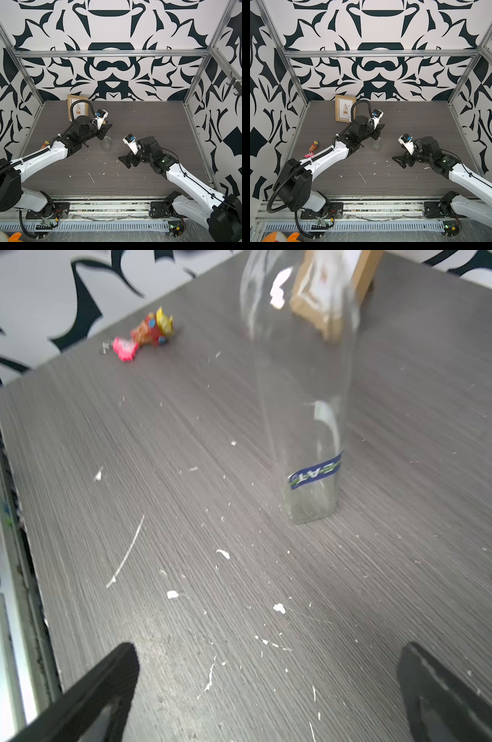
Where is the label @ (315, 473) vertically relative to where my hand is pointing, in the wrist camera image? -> Up by 0.007m
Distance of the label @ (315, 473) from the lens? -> Approx. 0.215m
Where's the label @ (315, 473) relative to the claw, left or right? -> Right
